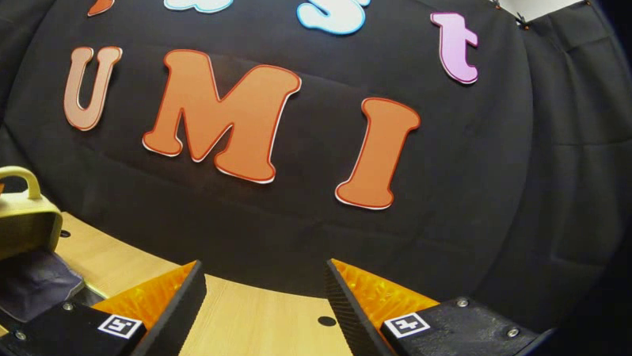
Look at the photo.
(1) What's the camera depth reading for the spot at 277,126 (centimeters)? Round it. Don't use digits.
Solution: Fifty-six centimetres.
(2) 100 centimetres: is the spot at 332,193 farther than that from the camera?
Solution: No.
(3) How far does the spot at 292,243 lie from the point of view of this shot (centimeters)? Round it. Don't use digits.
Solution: Sixty-three centimetres.
